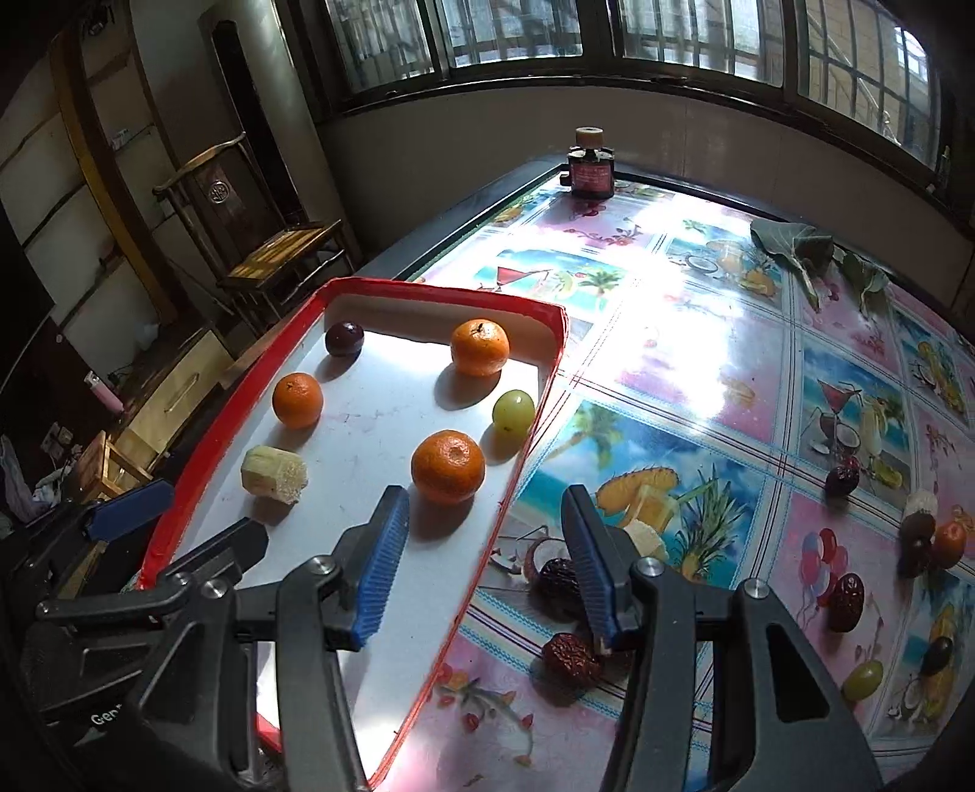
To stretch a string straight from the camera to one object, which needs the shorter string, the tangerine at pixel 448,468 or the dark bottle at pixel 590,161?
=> The tangerine
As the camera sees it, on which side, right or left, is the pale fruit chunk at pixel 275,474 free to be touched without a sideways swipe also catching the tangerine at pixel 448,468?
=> Left
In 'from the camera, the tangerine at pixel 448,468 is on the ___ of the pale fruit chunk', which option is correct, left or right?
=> Right
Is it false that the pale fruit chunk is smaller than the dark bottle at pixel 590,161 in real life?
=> No
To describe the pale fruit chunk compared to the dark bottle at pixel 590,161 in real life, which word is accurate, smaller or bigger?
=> Smaller
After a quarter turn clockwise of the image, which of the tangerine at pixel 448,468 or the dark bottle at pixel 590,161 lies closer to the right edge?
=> The dark bottle
